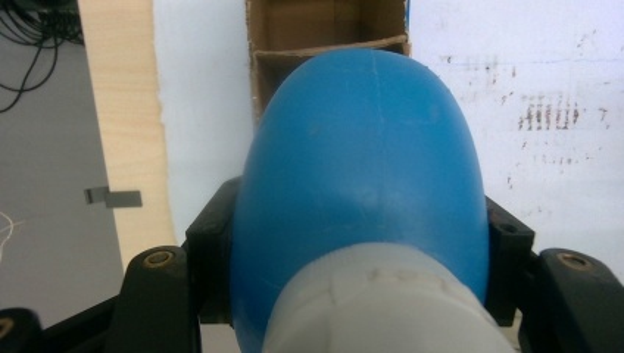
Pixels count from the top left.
### Along the viewing direction, how far away is the blue bottle located at [361, 168], in centimetres?
It's roughly 6.9cm from the lens.

### Camera distance of the spot at pixel [245, 37], in centimetres?
It's about 35.6cm away.

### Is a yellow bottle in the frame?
No.

### Who's farther from the camera here, the spot at pixel [231, 143] or the spot at pixel [370, 111]?
That would be the spot at pixel [231, 143].

